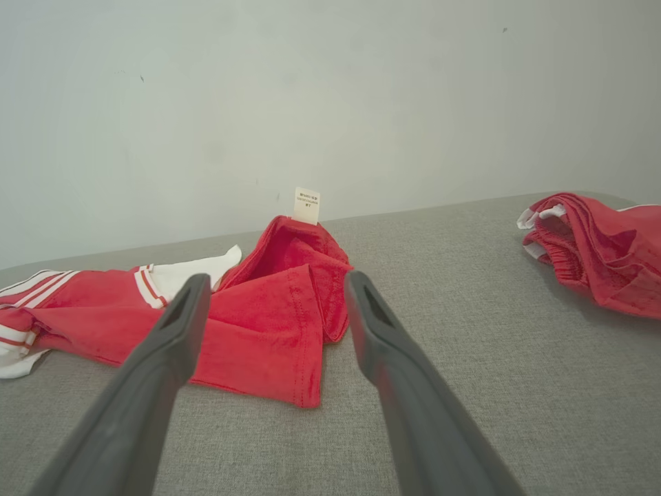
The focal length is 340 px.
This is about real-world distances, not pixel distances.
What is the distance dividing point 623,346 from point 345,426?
0.189 m

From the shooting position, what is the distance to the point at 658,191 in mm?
629

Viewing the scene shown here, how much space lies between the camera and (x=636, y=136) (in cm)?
59.2

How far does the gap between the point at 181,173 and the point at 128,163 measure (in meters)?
0.105

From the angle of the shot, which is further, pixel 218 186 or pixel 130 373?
pixel 218 186

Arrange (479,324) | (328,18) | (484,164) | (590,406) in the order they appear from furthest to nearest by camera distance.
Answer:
(484,164)
(328,18)
(479,324)
(590,406)

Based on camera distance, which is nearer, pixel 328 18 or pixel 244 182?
pixel 328 18

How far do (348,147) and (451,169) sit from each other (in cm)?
18.1

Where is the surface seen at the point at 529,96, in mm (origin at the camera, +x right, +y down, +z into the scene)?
(307, -235, 570)

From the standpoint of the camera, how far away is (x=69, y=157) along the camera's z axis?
1.993 ft

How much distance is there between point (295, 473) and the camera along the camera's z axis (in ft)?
0.583

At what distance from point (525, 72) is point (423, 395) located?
0.632 metres

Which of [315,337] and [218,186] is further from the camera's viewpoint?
[218,186]

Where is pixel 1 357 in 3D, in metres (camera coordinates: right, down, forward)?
(-0.291, 0.096, 0.252)

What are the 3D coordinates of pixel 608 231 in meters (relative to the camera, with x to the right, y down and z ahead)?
(0.188, -0.010, 0.247)

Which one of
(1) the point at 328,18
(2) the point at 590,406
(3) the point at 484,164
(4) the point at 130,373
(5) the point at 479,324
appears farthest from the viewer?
(3) the point at 484,164

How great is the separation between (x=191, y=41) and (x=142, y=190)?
280mm

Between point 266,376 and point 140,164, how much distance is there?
1.858ft

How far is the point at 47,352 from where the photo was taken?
281 mm

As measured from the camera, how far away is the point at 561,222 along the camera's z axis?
0.288m

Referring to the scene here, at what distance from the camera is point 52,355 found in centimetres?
27.8

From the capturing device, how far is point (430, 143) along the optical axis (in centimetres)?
59.9

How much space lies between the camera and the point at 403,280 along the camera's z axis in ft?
1.048
